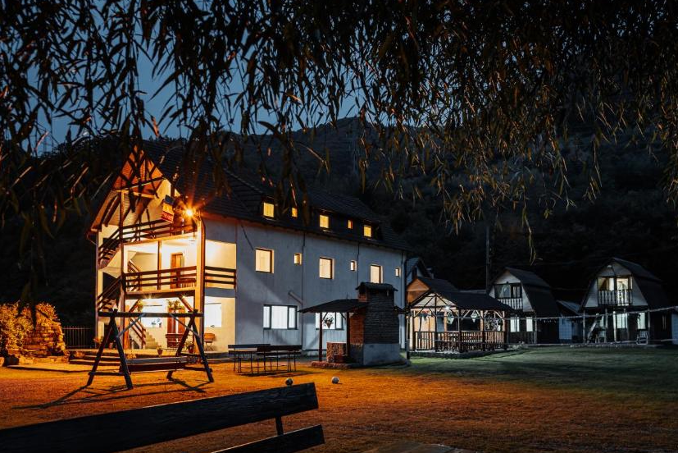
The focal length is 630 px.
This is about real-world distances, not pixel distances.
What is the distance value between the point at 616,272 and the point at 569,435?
44563 mm

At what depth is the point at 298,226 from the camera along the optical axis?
106 ft

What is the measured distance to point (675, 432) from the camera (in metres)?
8.61

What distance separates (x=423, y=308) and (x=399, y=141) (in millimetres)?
30931

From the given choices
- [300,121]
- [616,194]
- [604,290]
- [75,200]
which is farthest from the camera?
[616,194]

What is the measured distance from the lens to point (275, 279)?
30879mm

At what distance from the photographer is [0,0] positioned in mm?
2931

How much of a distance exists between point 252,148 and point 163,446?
5467 mm

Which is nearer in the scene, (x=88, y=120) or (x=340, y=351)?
(x=88, y=120)

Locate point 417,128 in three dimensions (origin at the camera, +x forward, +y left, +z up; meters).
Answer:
(5.31, -0.67, 0.83)

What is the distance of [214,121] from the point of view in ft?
9.86

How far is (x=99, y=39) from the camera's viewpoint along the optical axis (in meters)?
3.08

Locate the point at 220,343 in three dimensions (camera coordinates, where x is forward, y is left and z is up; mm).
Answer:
(28163, 5274, -5187)

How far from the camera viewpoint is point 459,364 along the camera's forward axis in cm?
2448

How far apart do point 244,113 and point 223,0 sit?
57cm

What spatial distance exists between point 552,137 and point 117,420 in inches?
154

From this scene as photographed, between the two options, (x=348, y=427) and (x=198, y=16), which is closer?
(x=198, y=16)

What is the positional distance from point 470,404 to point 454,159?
7.51 m

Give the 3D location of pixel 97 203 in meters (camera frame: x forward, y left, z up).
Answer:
(34.05, 12.92, 1.26)

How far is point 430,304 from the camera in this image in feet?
130

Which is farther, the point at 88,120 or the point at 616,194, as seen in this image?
the point at 616,194

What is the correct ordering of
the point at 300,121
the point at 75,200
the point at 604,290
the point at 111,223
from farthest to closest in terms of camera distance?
the point at 604,290 → the point at 111,223 → the point at 300,121 → the point at 75,200

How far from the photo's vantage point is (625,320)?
4916cm
